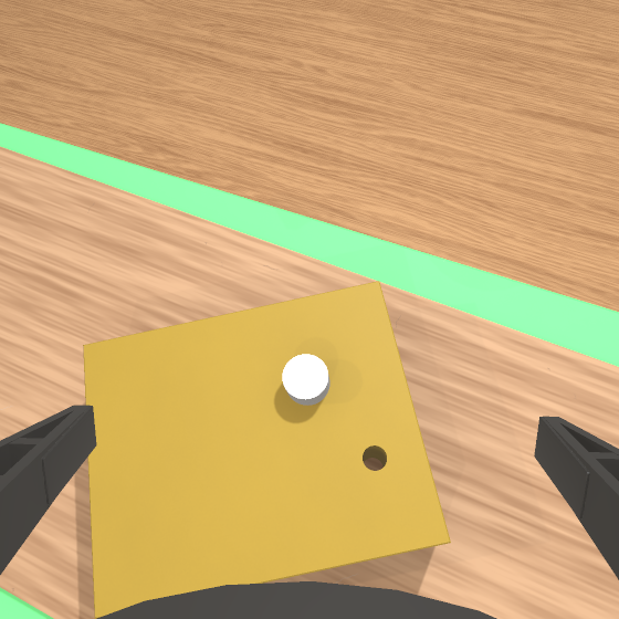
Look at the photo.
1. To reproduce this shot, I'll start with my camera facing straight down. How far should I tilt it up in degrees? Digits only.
22
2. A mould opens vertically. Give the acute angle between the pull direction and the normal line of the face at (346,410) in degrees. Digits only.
0
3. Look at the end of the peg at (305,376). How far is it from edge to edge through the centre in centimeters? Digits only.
1.9
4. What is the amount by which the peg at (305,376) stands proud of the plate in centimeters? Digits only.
1.1
